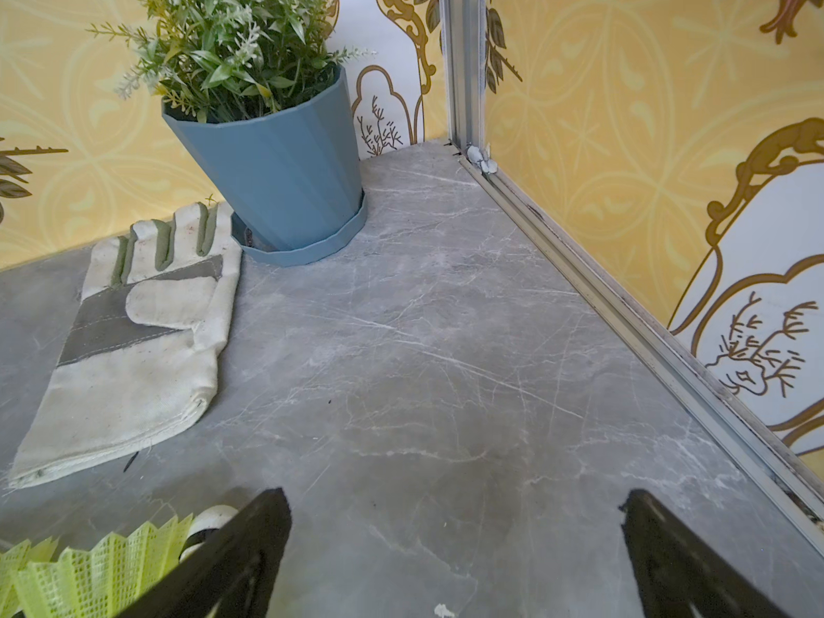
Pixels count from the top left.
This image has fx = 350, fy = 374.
Question: Are my fingertips within 8 centimeters of the neon yellow plastic shuttlecock at (94,582)? (Y/N)
Answer: N

